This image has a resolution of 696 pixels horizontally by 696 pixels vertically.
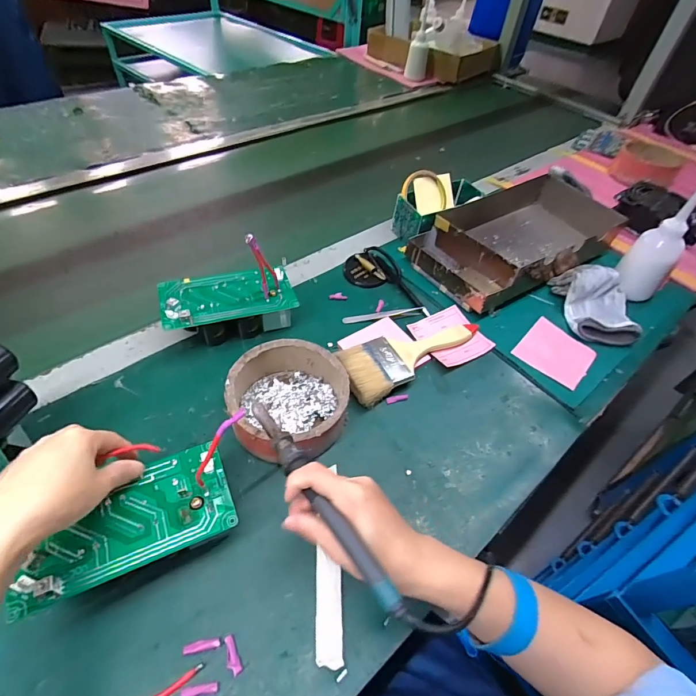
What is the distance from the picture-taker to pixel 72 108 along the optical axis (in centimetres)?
90.4

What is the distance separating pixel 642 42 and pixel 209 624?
1.581m

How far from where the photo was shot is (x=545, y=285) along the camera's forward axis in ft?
1.983

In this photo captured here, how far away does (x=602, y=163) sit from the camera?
0.879 meters

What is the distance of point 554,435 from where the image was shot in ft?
1.430

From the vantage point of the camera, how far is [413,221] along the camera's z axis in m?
0.617

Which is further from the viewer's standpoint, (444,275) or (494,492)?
(444,275)

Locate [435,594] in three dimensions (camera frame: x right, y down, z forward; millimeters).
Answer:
(58, 165, 265)

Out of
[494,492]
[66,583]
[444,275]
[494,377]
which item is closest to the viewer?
[66,583]

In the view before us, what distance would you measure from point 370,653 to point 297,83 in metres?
1.267

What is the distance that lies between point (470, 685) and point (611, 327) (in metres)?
0.457

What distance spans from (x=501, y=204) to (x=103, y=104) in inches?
36.71

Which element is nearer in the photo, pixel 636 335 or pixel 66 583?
pixel 66 583

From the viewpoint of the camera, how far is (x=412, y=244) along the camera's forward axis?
597 millimetres

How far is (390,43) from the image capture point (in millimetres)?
1220

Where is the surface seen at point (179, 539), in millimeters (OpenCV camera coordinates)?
(-129, 147, 303)

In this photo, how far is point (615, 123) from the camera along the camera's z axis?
1015 millimetres

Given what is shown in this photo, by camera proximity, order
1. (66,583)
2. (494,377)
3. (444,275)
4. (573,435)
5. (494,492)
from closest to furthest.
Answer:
(66,583)
(494,492)
(573,435)
(494,377)
(444,275)

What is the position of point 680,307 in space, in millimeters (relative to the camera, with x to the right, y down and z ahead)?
(498, -61, 593)

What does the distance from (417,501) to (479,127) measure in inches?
38.81

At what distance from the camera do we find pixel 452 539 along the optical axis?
36.6cm

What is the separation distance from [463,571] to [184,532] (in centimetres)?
21.1

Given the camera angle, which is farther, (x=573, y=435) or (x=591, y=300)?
(x=591, y=300)
